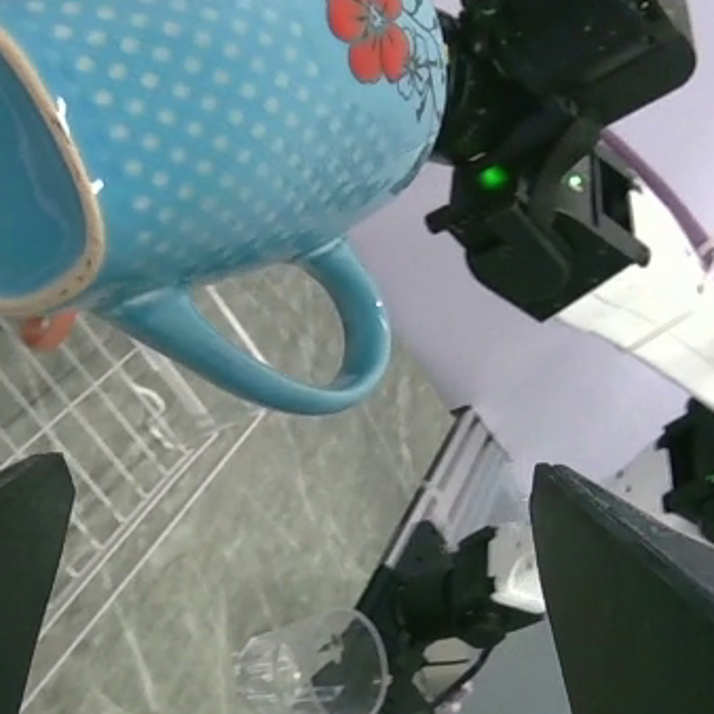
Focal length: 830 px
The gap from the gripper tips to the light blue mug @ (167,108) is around 2.6 inches.
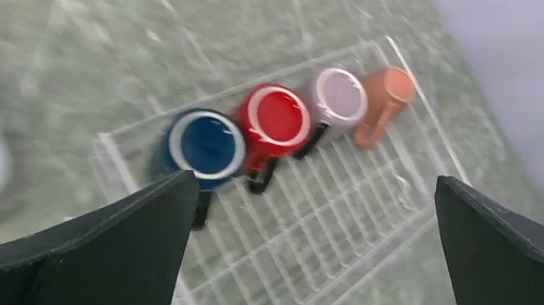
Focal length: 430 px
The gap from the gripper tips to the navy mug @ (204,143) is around 11.8 inches.
